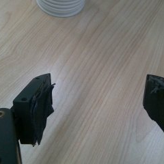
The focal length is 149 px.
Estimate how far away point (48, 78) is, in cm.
9.8
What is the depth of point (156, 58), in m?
0.21
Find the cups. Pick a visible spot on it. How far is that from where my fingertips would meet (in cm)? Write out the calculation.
Where the fingertips would meet: pixel (96, 84), depth ≈ 11.2 cm
Cups: pixel (61, 7), depth ≈ 19.8 cm
Ahead = object depth - fingertip depth = 19.8 - 11.2 = 8.6 cm
Right of the fingertips ≈ -4.0 cm
Down from the fingertips ≈ -10.2 cm
Straight-line distance = sqrt(ahead^2 + right^2 + down^2) = sqrt(8.6^2 + (-4.0)^2 + (-10.2)^2) = 13.9 cm
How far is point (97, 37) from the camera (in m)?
0.21
